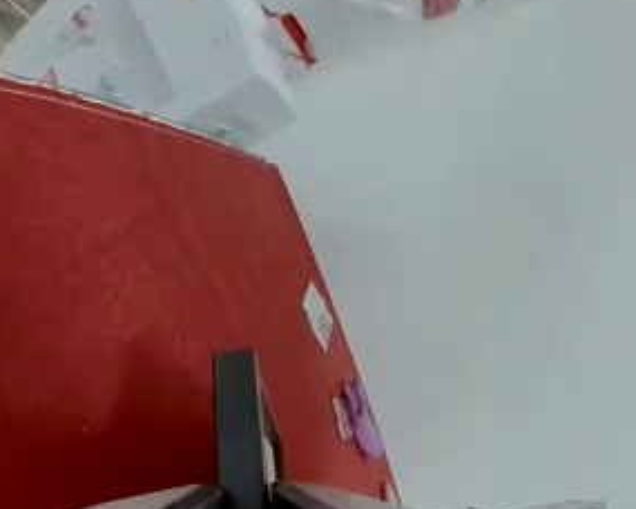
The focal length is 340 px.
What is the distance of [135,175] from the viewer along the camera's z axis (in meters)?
0.198

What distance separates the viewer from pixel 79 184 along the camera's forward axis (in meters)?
0.145

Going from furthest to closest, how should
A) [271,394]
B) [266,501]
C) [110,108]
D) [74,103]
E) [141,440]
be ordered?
1. [271,394]
2. [110,108]
3. [74,103]
4. [141,440]
5. [266,501]

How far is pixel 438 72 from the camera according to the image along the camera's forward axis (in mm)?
646

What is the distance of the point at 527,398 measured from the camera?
71.6 centimetres

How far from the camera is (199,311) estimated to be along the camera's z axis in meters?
0.212

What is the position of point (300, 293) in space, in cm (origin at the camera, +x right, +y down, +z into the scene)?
(-2.5, 5.6, 49.1)

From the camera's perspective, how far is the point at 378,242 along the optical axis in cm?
70.2

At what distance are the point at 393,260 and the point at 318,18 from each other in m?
0.451

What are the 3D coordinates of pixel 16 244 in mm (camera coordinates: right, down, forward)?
(-113, -9, 98)

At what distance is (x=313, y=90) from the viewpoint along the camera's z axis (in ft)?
2.192

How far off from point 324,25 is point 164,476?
53.0cm

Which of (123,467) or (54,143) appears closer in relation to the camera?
(123,467)

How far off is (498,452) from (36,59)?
1229 millimetres

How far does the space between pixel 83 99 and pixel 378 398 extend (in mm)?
775

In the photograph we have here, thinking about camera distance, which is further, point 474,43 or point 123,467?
point 474,43

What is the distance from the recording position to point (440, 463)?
757 millimetres

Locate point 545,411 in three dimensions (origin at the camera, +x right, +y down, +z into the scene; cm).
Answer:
(57.0, 34.9, 71.6)

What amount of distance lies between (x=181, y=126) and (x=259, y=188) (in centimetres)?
19.8

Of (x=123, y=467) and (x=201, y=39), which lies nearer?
(x=123, y=467)

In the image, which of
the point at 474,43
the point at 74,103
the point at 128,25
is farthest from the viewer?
the point at 474,43

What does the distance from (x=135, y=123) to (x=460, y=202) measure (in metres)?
0.614

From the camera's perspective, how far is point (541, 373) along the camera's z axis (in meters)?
0.706
